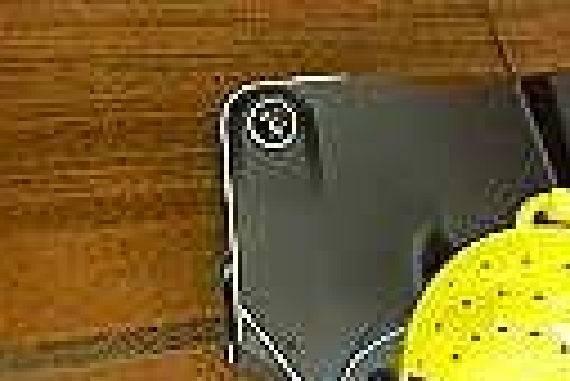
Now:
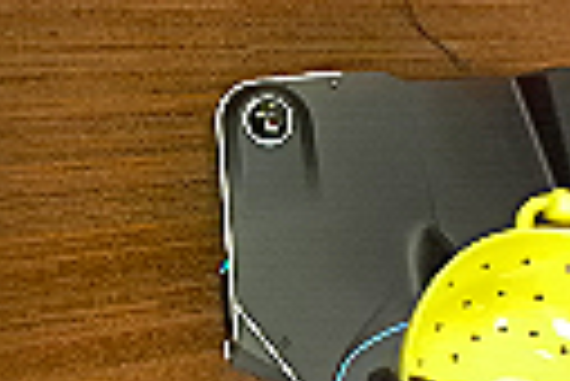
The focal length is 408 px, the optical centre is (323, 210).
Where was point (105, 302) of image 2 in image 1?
[100, 165]
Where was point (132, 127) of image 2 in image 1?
[126, 1]
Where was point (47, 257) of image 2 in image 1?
[43, 120]
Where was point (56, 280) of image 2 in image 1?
[52, 141]
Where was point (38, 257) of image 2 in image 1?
[34, 119]
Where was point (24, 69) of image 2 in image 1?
out of view
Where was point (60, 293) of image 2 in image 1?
[56, 154]
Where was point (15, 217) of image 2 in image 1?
[12, 80]
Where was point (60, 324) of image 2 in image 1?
[56, 184]
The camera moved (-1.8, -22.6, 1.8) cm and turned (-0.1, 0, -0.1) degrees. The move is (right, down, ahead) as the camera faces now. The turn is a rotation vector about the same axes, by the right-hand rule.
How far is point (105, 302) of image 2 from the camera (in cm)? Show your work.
In image 1: (100, 165)
Lens distortion: small
With the camera's turn undone = (100, 165) rotated by (0.1, 0, 0.1) degrees = (100, 164)
Parallax in y = 164 - 302 = -138 px
Pixels from centre = 164 - 210 = -46 px
Depth = (focal length × move down - pixels from centre × move ahead) / parallax = (408 × (-22.6) - (-46) × 1.8) / (-138) = (-9220.8 - (-82.8)) / (-138) = -9138 / (-138) = 66.2 cm
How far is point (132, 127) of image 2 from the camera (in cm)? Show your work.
In image 1: (126, 1)
Lens distortion: small
With the camera's turn undone = (126, 1) rotated by (0.1, 0, 0.1) degrees = (126, 0)
Parallax in y = 0 - 127 = -127 px
Pixels from centre = 0 - 210 = -210 px
Depth = (focal length × move down - pixels from centre × move ahead) / parallax = (408 × (-22.6) - (-210) × 1.8) / (-127) = (-9220.8 - (-378)) / (-127) = -8842.8 / (-127) = 69.6 cm
